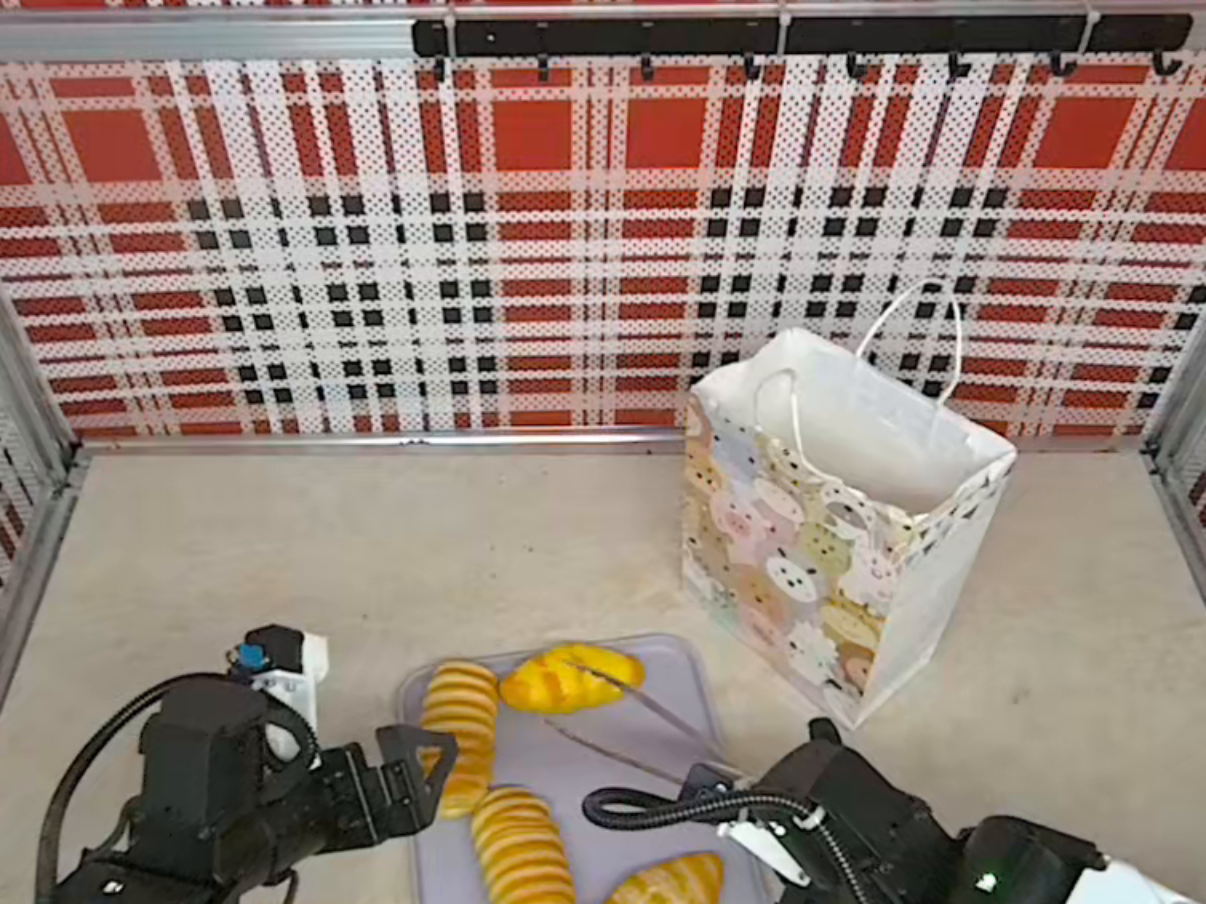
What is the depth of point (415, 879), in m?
0.920
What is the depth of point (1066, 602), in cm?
111.8
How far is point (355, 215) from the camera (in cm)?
107.3
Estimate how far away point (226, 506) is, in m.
1.201
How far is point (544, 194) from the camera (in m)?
1.058
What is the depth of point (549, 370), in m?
1.242
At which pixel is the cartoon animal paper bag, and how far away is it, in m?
(834, 495), 0.848 m
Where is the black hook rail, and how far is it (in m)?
(643, 40), 0.900 m
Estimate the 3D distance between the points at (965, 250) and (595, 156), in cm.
36.6
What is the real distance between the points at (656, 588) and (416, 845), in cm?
33.9
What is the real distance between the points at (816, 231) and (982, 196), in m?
0.149
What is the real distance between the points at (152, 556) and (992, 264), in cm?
86.2
